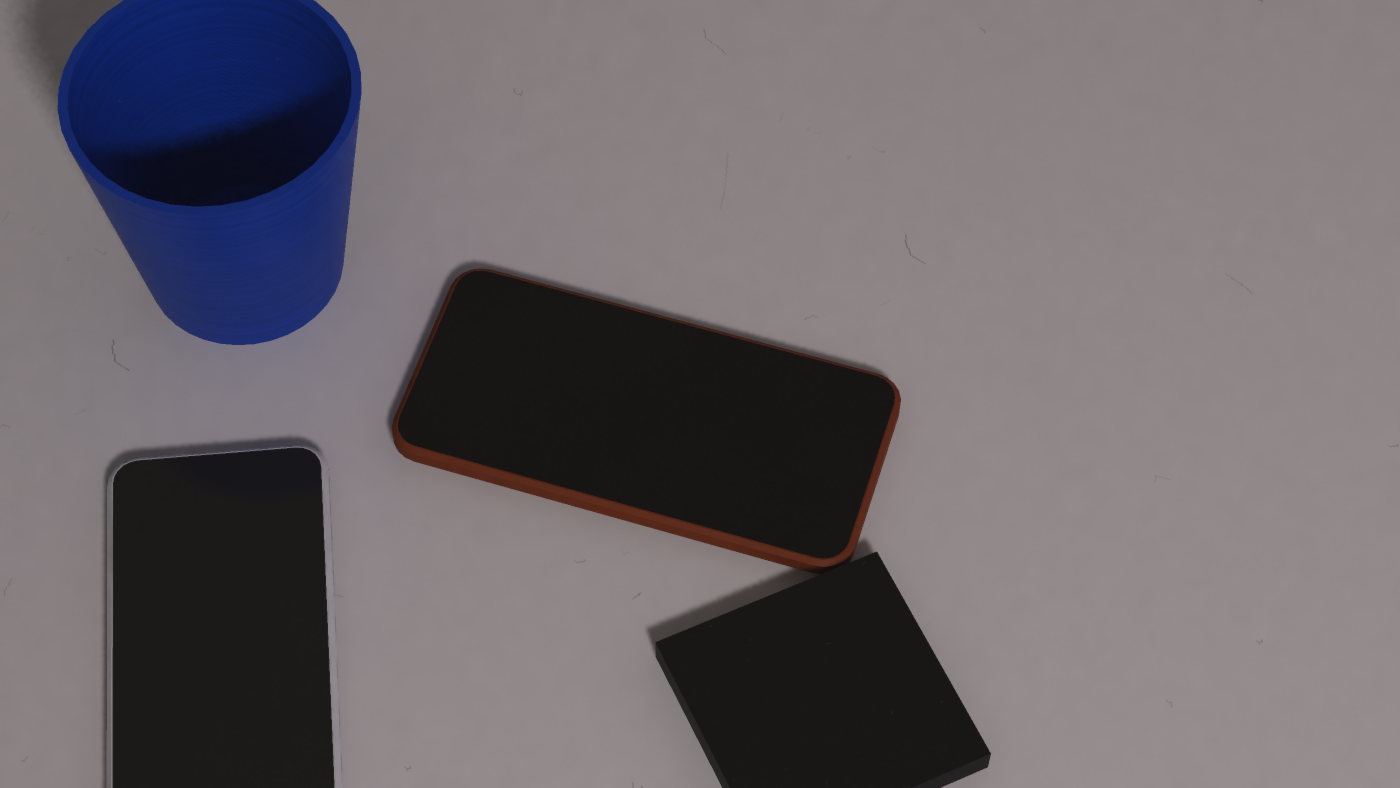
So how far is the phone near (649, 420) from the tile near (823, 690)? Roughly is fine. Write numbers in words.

eleven centimetres

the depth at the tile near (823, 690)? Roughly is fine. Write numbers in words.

eighty-eight centimetres

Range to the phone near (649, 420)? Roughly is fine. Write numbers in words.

ninety-three centimetres

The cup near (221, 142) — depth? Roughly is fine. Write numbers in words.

ninety-seven centimetres

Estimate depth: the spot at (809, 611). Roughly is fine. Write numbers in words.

ninety centimetres

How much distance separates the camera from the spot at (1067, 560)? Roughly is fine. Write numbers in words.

ninety-two centimetres

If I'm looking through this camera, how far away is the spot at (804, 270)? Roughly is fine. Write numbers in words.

ninety-eight centimetres

